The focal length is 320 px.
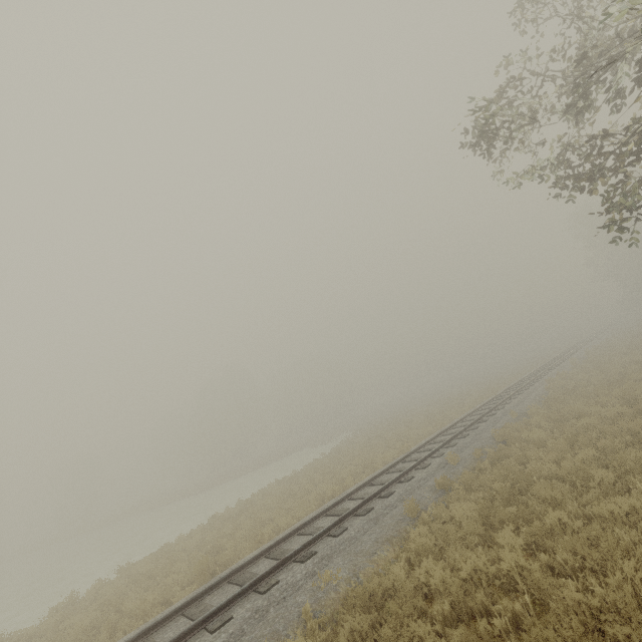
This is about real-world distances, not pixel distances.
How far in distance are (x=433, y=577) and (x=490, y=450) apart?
706cm

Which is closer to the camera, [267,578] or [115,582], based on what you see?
[267,578]

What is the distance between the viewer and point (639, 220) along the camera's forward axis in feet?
24.9

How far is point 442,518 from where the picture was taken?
8.58m

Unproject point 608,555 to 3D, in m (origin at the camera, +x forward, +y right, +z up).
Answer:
(4.96, 4.44, -3.62)

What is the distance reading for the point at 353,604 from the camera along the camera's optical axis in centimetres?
634

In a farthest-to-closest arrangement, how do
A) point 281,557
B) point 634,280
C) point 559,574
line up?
point 634,280, point 281,557, point 559,574

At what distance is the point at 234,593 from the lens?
7.45 meters

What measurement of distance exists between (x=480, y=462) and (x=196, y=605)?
9927 mm

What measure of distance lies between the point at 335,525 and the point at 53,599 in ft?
69.0

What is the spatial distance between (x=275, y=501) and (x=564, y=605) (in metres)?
15.9

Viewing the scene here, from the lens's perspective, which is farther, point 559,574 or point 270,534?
point 270,534

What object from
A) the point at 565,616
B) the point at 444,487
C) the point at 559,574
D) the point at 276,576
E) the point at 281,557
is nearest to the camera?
the point at 565,616

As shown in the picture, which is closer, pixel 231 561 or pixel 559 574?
pixel 559 574

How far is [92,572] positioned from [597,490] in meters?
29.9

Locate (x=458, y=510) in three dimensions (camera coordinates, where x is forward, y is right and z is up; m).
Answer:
(7.99, 3.43, -4.71)

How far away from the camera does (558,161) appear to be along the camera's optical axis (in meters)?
8.69

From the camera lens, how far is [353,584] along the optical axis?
6.92 meters

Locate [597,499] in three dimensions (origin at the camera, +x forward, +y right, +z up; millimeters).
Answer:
(7125, 6134, -3952)

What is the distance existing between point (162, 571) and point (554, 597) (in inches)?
537

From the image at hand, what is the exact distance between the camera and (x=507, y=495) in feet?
27.1
